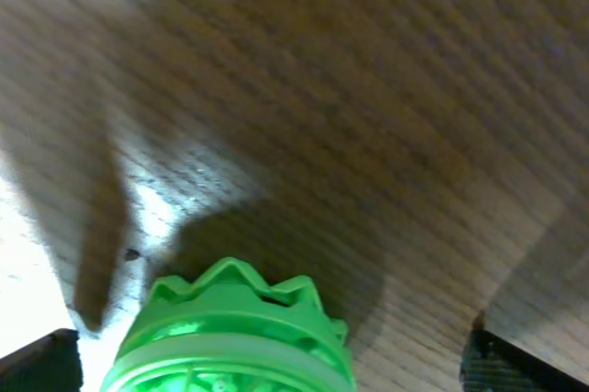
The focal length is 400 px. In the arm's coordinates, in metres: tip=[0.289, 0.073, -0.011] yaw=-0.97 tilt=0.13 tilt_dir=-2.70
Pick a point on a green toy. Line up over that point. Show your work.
Green toy: pixel (230, 356)
Going straight down, the gripper lands at: (262, 352)
Offset right in the image ≈ -0.005 m
Offset up in the image ≈ 0.021 m
Image right, in the arm's axes = (cos(yaw), sin(yaw)) = (cos(-0.97), sin(-0.97)) = (0.565, -0.825)
Image up, in the arm's axes = (-sin(yaw), cos(yaw)) = (0.825, 0.565)
Move = offset right · image right + offset up · image up = -0.005 · (0.565, -0.825) + 0.021 · (0.825, 0.565) = (0.015, 0.016) m
Target = tip + move = (0.289, 0.073) + (0.015, 0.016) = (0.304, 0.089) m
Length of the move = √(0.015² + 0.016²) = 0.022 m
Lined up to begin with (within 0.02 m)? 0.022 ≥ 0.02, so no
